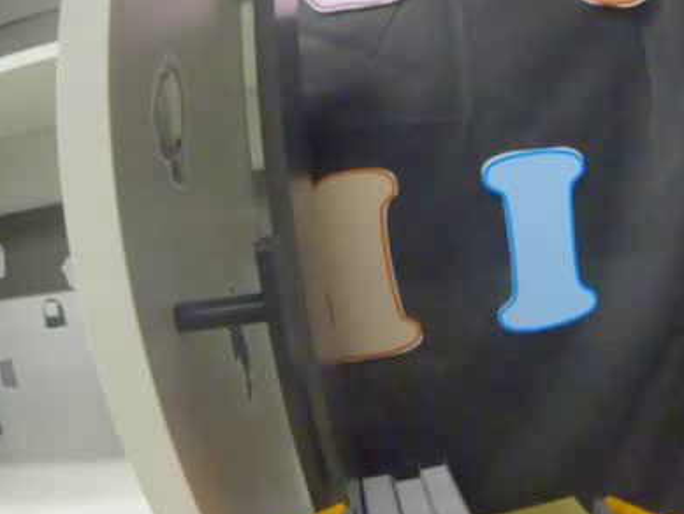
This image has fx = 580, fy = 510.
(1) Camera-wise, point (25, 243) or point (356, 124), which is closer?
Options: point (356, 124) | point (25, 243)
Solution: point (25, 243)
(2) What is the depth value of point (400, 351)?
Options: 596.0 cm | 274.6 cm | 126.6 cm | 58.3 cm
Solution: 58.3 cm
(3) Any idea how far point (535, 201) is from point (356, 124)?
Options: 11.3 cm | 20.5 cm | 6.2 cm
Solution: 20.5 cm
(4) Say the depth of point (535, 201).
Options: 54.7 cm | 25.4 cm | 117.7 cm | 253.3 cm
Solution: 54.7 cm
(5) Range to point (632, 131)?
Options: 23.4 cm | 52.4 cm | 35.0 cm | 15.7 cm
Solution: 52.4 cm
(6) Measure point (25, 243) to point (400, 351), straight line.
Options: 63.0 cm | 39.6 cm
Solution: 39.6 cm
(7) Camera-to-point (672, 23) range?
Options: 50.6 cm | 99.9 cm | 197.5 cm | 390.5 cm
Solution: 50.6 cm
